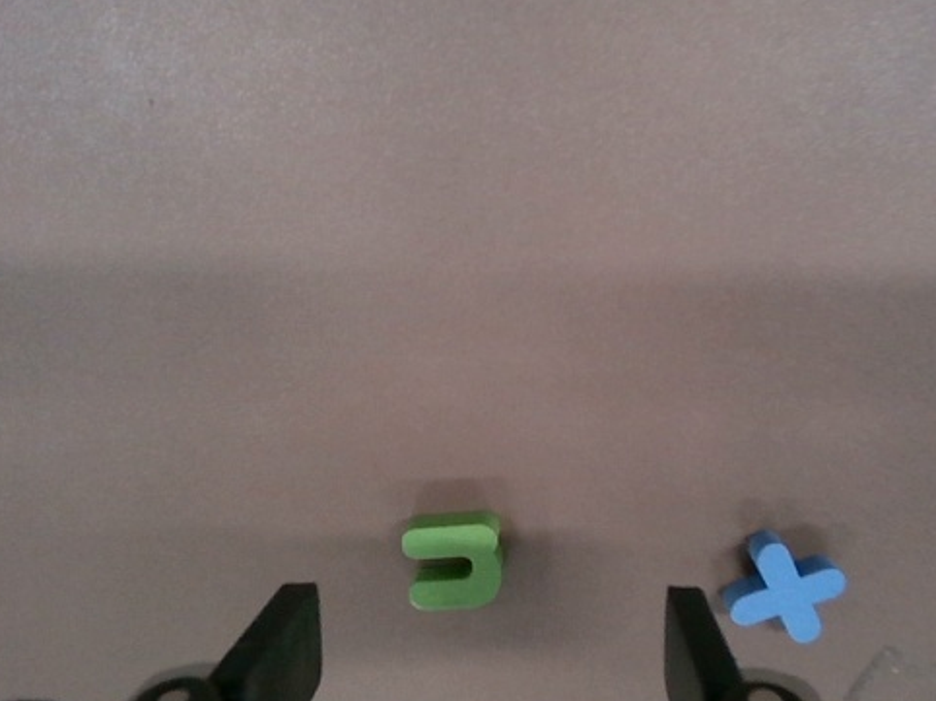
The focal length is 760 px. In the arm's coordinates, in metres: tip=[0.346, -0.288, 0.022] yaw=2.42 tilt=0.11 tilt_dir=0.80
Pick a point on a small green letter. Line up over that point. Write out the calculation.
Small green letter: at (457, 544)
Where the gripper would land: (497, 586)
Gap right in the picture ≈ -0.010 m
Gap up in the picture ≈ 0.011 m
Picture right, in the arm's axes = (cos(yaw), sin(yaw)) = (cos(2.42), sin(2.42)) = (-0.751, 0.661)
Picture up, in the arm's axes = (-sin(yaw), cos(yaw)) = (-0.661, -0.751)
Move = gap right * picture right + gap up * picture up = -0.010 * (-0.751, 0.661) + 0.011 * (-0.661, -0.751) = (0.000, -0.015) m
Target = tip + move = (0.346, -0.288) + (0.000, -0.015) = (0.346, -0.303) m
Distance to move = sqrt(0.000^2 + (-0.015)^2) = 0.015 m
Lined up before moving (within 0.02 m)? 0.015 < 0.02, so yes
